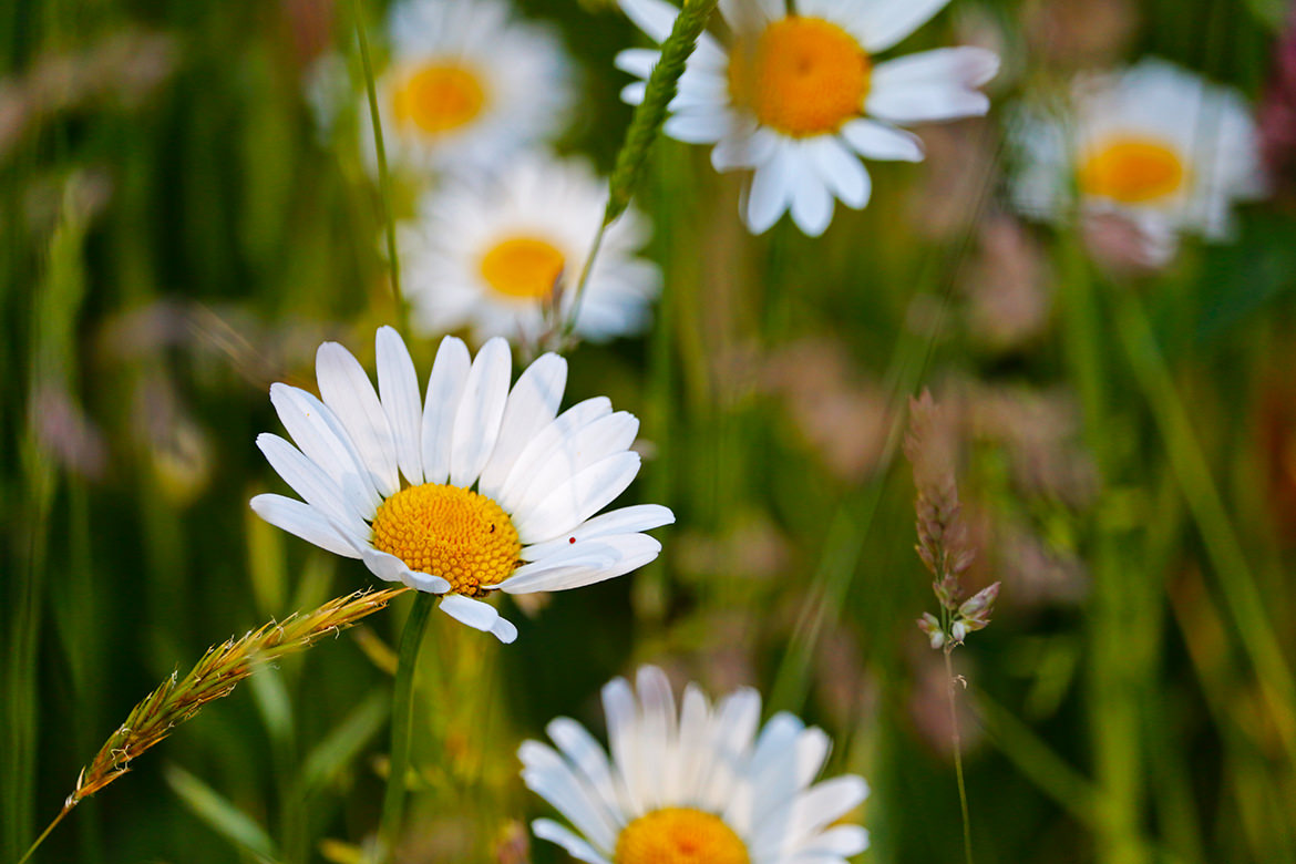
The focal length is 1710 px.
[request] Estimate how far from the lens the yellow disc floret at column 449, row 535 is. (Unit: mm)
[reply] 182 mm
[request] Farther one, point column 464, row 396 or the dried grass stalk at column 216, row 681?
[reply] point column 464, row 396
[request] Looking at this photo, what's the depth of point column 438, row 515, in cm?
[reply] 18.5 cm
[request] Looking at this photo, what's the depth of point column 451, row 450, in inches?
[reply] 7.7 in
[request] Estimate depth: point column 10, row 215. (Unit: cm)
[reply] 26.1 cm
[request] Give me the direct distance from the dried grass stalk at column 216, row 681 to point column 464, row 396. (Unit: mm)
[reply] 47 mm
